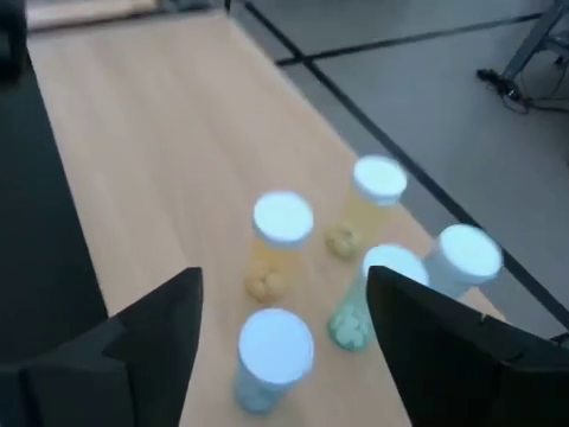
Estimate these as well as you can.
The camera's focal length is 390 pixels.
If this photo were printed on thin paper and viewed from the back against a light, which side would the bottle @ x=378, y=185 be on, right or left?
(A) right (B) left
(B)

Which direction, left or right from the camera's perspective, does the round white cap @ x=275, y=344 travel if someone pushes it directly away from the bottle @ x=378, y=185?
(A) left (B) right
(A)

